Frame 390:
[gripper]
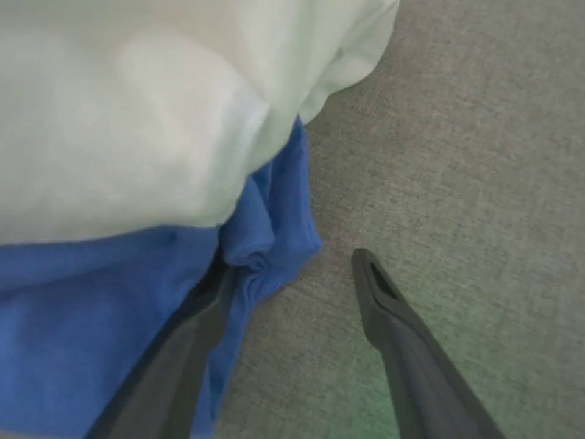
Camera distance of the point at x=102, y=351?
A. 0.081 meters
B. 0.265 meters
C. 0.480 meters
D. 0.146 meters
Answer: A.
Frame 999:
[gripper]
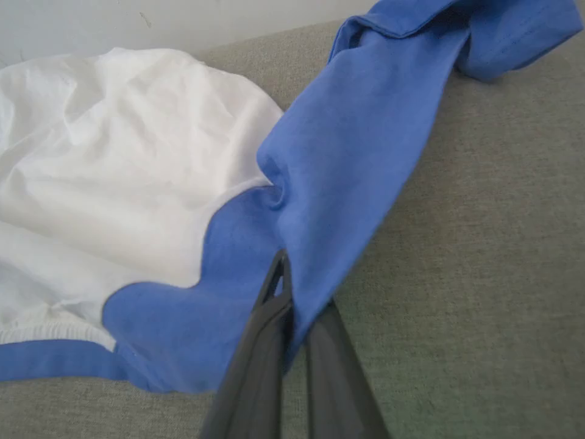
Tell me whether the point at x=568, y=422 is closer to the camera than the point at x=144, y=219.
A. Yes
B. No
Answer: A.
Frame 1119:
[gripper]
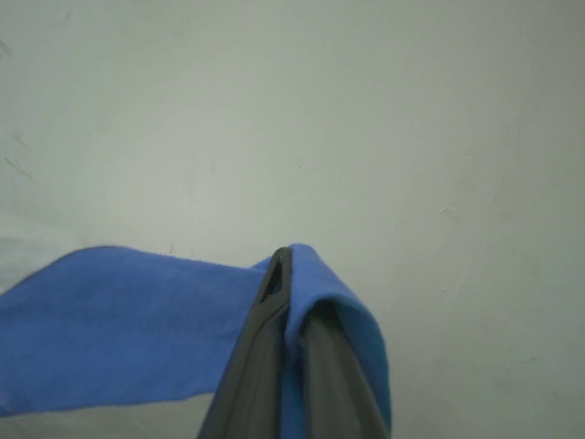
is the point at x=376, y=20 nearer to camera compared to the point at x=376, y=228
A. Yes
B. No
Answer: A.
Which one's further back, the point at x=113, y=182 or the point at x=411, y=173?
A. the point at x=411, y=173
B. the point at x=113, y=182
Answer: B.
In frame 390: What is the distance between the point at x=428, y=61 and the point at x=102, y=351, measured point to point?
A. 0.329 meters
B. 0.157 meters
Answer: B.
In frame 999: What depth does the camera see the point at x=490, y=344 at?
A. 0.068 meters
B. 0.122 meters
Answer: B.
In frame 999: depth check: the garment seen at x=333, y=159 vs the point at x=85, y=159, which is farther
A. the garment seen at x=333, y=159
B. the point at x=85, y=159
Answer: B.
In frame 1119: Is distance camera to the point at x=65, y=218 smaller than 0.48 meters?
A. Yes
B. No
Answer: A.
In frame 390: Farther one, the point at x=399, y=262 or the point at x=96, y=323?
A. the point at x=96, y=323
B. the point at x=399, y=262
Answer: B.
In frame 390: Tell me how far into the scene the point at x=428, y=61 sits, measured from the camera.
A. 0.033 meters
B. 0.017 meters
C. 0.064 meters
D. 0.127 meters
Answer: D.
